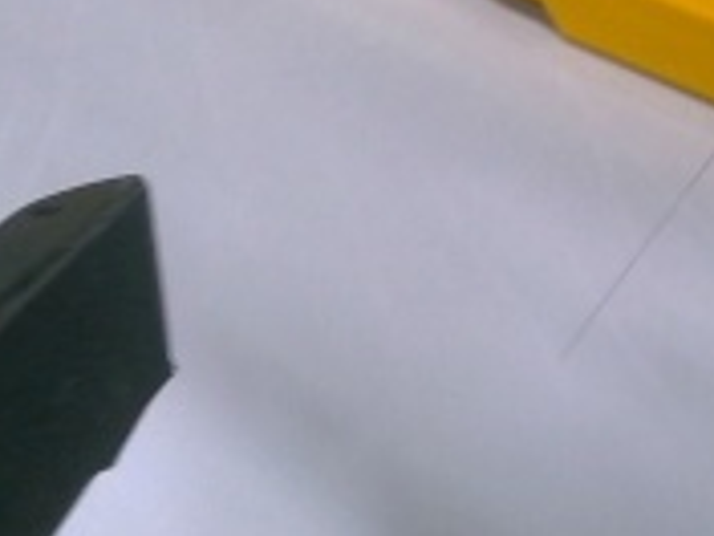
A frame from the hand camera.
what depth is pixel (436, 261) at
About 18.4 centimeters.
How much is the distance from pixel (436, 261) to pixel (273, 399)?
About 4.4 centimeters.
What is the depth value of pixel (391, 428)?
About 15.9 centimeters.
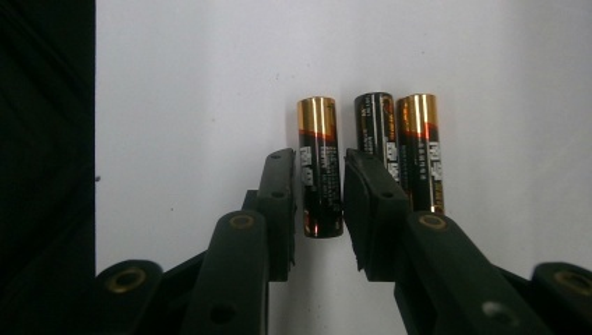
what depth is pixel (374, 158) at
About 10.2 centimeters.
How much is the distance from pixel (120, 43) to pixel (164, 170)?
About 5.4 centimeters.
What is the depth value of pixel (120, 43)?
About 12.1 centimeters.
